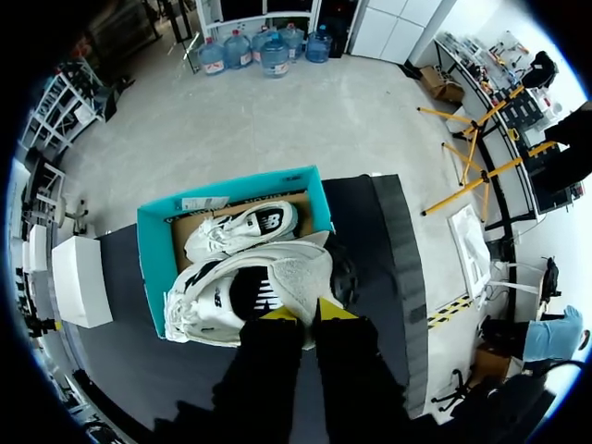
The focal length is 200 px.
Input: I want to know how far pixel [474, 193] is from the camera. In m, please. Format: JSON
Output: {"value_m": 1.55}
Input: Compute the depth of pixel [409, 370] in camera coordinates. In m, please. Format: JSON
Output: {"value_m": 0.46}
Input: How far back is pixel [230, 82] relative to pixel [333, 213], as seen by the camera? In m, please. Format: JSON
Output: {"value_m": 0.94}
